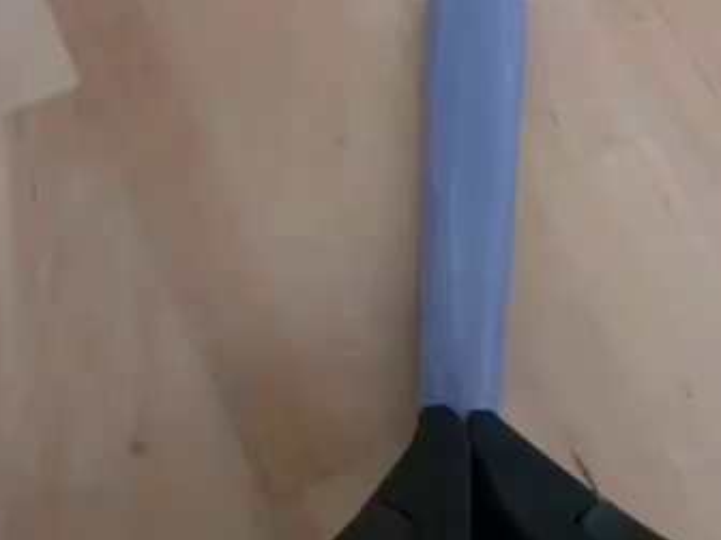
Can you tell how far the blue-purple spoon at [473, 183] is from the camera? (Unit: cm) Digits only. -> 11.1
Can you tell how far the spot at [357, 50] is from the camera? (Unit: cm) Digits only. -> 12.4
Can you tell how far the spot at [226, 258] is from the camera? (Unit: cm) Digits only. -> 11.8
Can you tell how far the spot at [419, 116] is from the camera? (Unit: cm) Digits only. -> 12.3
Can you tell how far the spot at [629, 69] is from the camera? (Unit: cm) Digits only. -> 12.7
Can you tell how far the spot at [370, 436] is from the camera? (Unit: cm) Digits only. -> 11.5
